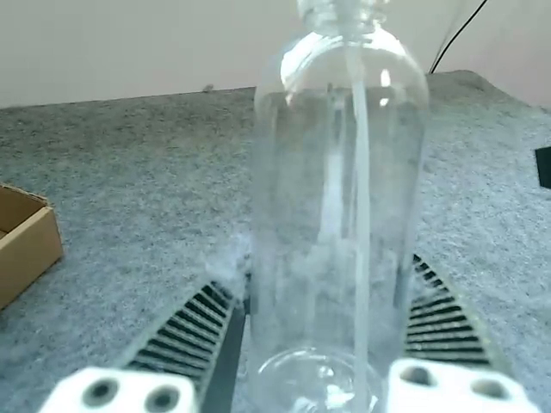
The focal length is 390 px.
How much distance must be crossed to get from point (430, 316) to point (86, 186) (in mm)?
294

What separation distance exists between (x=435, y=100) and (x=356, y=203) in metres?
0.542

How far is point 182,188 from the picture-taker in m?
0.327

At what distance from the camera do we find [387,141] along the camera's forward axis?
0.281 ft

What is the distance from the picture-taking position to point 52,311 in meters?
0.223

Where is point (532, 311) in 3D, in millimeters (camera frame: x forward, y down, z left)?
(273, 74, -181)

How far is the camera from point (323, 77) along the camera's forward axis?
0.261 ft

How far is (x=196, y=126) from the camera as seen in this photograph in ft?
1.348

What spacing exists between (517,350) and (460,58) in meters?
0.534

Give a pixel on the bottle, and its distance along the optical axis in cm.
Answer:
(339, 190), 8.4 cm

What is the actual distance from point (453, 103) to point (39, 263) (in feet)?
1.792

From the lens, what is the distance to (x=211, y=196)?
324 mm

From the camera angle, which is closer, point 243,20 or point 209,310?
point 209,310

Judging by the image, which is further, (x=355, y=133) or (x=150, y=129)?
(x=150, y=129)

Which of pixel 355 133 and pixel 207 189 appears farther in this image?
pixel 207 189

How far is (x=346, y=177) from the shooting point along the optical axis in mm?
84

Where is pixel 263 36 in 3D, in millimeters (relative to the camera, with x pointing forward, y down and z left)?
(468, -203, 14)

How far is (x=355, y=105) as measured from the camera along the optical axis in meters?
0.081
